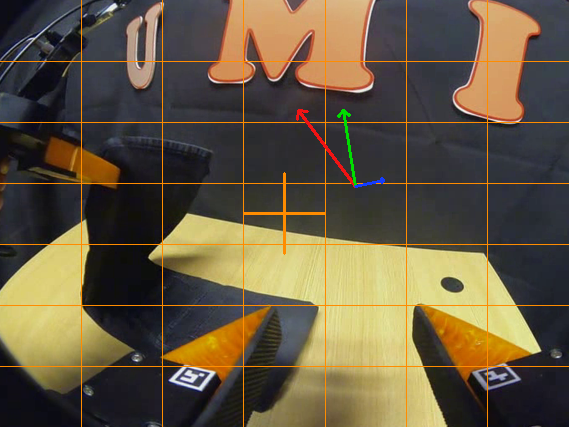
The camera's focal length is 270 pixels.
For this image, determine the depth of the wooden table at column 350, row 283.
Estimated at 51.0 cm.

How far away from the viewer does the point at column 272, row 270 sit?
I'd estimate 55.1 cm.

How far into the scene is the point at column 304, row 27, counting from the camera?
Looks like 40.1 cm.

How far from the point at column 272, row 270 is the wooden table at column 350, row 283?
Approximately 16.2 cm.

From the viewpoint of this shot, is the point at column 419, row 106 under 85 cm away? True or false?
true

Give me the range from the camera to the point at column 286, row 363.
Roughly 31.6 cm.

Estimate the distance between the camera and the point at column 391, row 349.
I'd estimate 35.4 cm.

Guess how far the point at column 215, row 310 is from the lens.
The depth is 40.0 cm.

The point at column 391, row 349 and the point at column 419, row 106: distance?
Estimated: 50.2 cm.

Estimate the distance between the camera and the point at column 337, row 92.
That's 46.3 cm.

